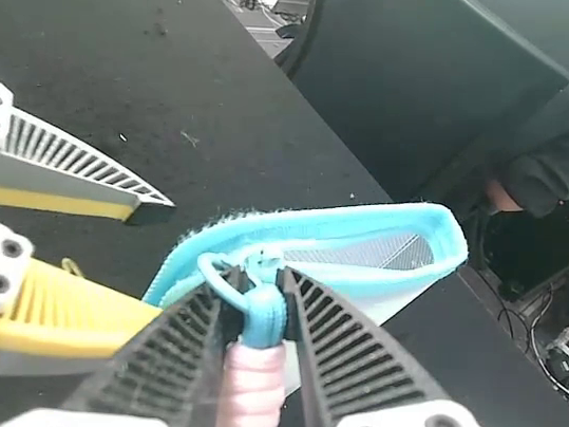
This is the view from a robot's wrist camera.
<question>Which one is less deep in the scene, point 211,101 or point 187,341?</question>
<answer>Point 187,341.</answer>
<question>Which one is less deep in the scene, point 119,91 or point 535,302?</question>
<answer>Point 119,91.</answer>
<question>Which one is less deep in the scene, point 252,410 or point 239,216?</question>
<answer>Point 252,410.</answer>
